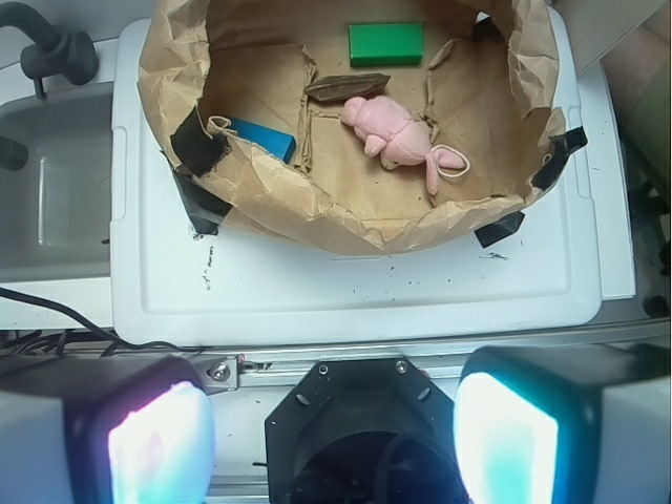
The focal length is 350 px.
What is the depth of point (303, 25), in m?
0.29
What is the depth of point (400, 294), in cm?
28.0
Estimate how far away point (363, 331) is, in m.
0.28
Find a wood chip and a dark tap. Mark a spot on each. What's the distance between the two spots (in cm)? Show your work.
Wood chip: pixel (349, 86), depth ~ 27.8 cm
Dark tap: pixel (53, 47), depth ~ 26.8 cm
Gap across the image ~ 25.6 cm
Depth gap = 27.8 - 26.8 = 1.0 cm
Distance = sqrt(gap across the image**2 + depth gap**2) = sqrt(25.6**2 + 1.0**2) = 25.6 cm
